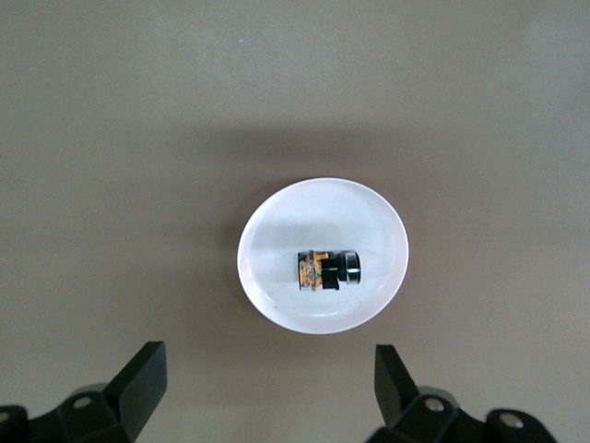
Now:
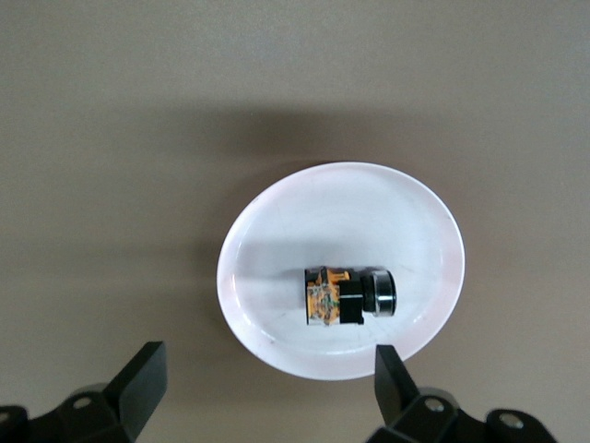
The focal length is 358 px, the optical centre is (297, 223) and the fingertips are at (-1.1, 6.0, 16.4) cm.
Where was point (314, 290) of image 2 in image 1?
[304, 265]
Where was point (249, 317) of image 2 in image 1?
[259, 287]
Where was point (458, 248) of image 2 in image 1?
[404, 237]
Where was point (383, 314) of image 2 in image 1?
[352, 282]
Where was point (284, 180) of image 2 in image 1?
[282, 190]
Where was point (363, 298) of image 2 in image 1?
[338, 270]
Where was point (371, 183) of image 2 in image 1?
[343, 192]
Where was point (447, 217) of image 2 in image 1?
[396, 217]
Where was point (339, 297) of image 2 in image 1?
[321, 270]
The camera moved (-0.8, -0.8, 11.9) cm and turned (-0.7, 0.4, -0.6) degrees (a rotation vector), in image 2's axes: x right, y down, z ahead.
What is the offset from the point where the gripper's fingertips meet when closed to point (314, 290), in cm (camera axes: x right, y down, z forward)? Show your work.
Same point in image 1: (304, 265)
Lens distortion: small
Corrected for the turn = (304, 265) rotated by (0.7, -0.4, 0.6) degrees = (301, 261)
Disparity in y = 261 - 290 = -29 px
Pixels from centre = 261 - 223 = 38 px
Depth = (focal length * move down - pixels from centre * move ahead) / disparity = (358 * (-0.8) - 38 * 11.9) / (-29) = (-286.4 - 452.2) / (-29) = -738.6 / (-29) = 25.5 cm
Right of the camera = (x - centre x) * depth / focal length = (314 - 297) * 25.5 / 358 = 1.2 cm
Down from the camera = (y - centre y) * depth / focal length = (290 - 223) * 25.5 / 358 = 4.8 cm
From the fingertips = (right, down, depth) - fingertips = (1.2, 4.8, 25.5) - (-1.1, 6.0, 16.4) = (2.3, -1.2, 9.1) cm
Would closing now pinch that exact spot? no
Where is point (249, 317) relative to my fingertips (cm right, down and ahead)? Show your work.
Same point in image 1: (259, 287)
Lens distortion: small
Corrected for the turn = (259, 287) rotated by (0.7, -0.4, 0.6) degrees = (256, 282)
Disparity in y = 282 - 317 = -35 px
Pixels from centre = 282 - 223 = 59 px
Depth = (focal length * move down - pixels from centre * move ahead) / disparity = (358 * (-0.8) - 59 * 11.9) / (-35) = (-286.4 - 702.1) / (-35) = -988.5 / (-35) = 28.2 cm
Right of the camera = (x - centre x) * depth / focal length = (249 - 297) * 28.2 / 358 = -3.8 cm
Down from the camera = (y - centre y) * depth / focal length = (317 - 223) * 28.2 / 358 = 7.4 cm
From the fingertips = (right, down, depth) - fingertips = (-3.8, 7.4, 28.2) - (-1.1, 6.0, 16.4) = (-2.7, 1.4, 11.8) cm
Would closing now pinch that exact spot? no
